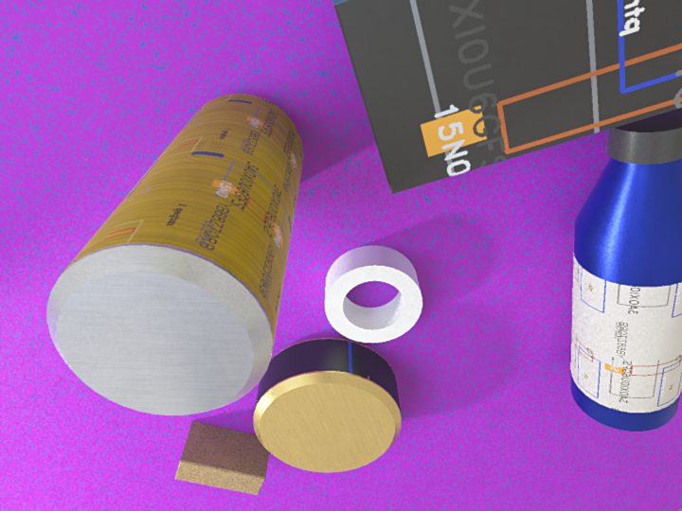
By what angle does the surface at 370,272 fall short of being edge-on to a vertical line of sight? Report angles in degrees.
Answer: About 90°.
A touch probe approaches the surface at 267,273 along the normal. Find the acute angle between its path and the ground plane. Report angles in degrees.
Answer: About 0°.
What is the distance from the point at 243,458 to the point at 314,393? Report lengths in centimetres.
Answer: About 9.1 centimeters.
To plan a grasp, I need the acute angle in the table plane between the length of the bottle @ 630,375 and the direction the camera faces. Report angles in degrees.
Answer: About 12°.
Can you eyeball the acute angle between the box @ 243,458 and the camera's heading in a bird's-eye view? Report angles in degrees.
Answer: About 70°.
